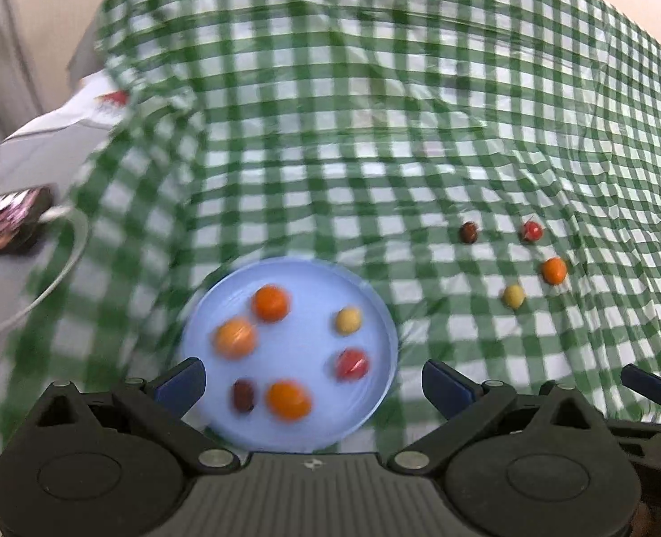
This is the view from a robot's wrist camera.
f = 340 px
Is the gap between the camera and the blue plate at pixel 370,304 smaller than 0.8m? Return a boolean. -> True
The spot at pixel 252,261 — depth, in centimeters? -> 37.1cm.
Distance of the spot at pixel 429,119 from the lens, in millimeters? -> 540mm.
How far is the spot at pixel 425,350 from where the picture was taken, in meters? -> 0.327m.
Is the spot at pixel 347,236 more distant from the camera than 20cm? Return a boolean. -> True
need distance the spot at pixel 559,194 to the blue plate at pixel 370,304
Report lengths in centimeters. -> 44.3cm.
